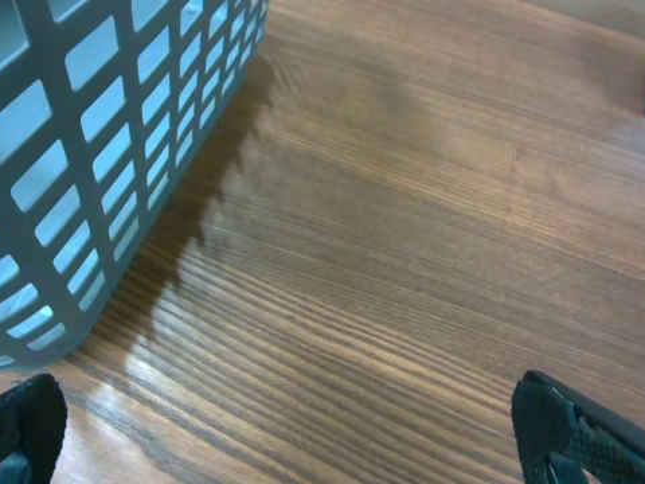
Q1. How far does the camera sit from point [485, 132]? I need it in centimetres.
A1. ~41.3cm

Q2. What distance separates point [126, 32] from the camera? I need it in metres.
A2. ~0.145m

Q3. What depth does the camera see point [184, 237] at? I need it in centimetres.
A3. ~29.4cm

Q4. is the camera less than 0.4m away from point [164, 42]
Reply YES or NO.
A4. YES

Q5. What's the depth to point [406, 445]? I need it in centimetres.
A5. ~24.9cm

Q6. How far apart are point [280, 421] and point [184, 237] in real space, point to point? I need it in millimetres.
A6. ~136mm

